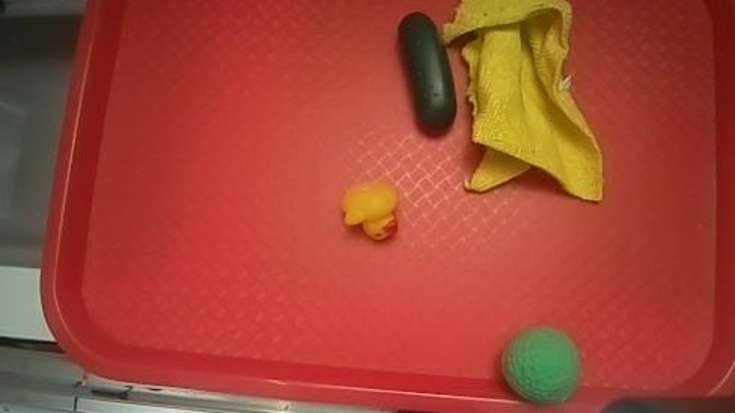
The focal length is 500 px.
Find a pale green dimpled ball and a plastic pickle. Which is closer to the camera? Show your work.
Pale green dimpled ball: pixel (542, 365), depth ~ 25.7 cm
Plastic pickle: pixel (426, 73), depth ~ 28.4 cm
Compare the depths: 25.7 < 28.4
Closer: pale green dimpled ball
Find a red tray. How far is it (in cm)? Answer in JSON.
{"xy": [229, 300], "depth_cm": 28.8}
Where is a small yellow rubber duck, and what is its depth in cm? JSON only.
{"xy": [372, 211], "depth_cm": 28.0}
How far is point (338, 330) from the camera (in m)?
0.286
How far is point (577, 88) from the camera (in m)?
0.301
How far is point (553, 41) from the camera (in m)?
0.277
